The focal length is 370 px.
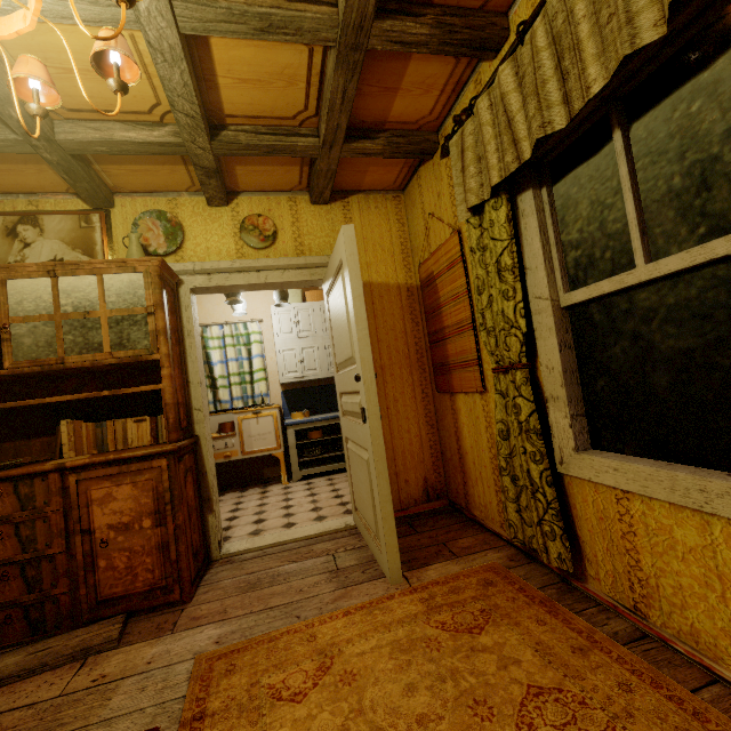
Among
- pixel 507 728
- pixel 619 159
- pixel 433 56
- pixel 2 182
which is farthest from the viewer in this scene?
pixel 2 182

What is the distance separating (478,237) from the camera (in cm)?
212

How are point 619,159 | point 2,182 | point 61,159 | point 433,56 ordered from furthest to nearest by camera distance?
point 2,182 > point 61,159 > point 433,56 > point 619,159

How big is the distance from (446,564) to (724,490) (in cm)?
152

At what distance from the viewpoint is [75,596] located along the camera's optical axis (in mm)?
2098

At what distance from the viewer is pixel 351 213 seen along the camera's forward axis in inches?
130

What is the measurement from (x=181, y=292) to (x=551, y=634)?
123 inches

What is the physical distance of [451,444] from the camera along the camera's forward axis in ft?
10.1

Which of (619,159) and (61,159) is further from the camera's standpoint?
(61,159)

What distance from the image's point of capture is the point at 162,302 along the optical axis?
8.12 feet

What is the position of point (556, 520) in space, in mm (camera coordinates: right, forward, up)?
(943, 1801, -763)

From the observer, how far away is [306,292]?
17.8ft

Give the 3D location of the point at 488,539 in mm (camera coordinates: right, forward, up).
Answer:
(844, 2512, -1197)

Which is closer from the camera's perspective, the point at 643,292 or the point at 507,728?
the point at 507,728

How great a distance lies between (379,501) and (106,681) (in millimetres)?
1473

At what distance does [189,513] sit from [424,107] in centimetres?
310

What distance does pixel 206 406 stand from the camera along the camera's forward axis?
2.99 metres

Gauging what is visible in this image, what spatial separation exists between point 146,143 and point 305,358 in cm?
326

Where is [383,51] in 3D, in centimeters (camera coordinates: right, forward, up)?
(10, 197, 169)

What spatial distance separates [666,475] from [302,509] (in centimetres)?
313

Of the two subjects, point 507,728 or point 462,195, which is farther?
point 462,195

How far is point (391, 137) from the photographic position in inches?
102

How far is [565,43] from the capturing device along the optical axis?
53.1 inches
